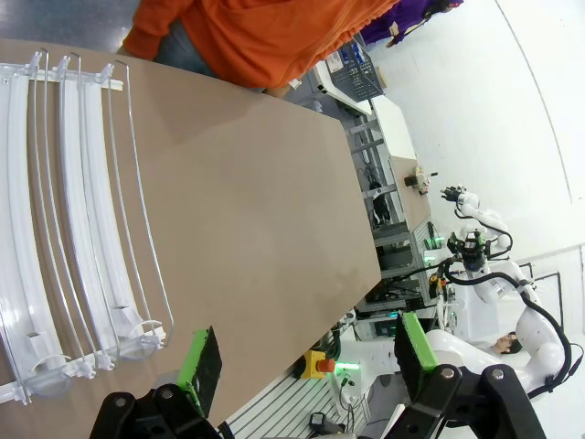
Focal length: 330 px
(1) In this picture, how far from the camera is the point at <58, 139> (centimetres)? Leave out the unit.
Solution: 33.1
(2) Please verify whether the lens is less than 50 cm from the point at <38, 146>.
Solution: Yep
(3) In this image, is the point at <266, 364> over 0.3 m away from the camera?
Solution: Yep
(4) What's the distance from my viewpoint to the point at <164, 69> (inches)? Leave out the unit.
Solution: 19.9
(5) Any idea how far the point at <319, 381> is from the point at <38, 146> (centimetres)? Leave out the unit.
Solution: 92.4
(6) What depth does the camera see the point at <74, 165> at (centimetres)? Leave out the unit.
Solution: 34.5
